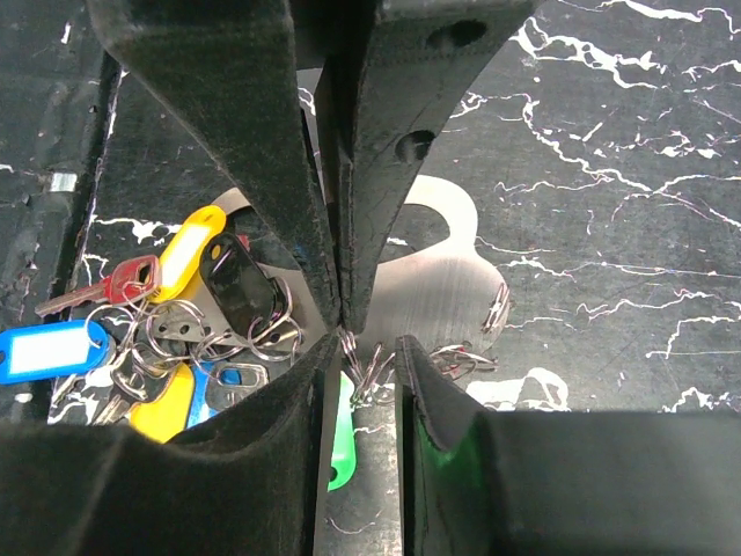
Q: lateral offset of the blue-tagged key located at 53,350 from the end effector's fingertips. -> 0.126 m to the left
